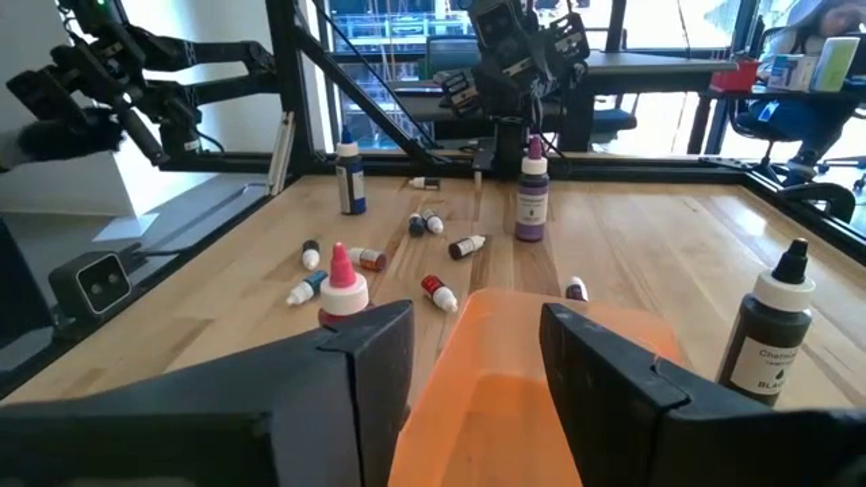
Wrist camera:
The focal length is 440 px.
Comparing the bottle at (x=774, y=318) with the white cap at (x=344, y=299), the object farther away from the gripper's fingertips is the bottle.
The orange tray at (x=482, y=437) reaches the white cap at (x=344, y=299) after moving, by the camera's directions, 3 inches left, 4 inches up and 1 inch back.
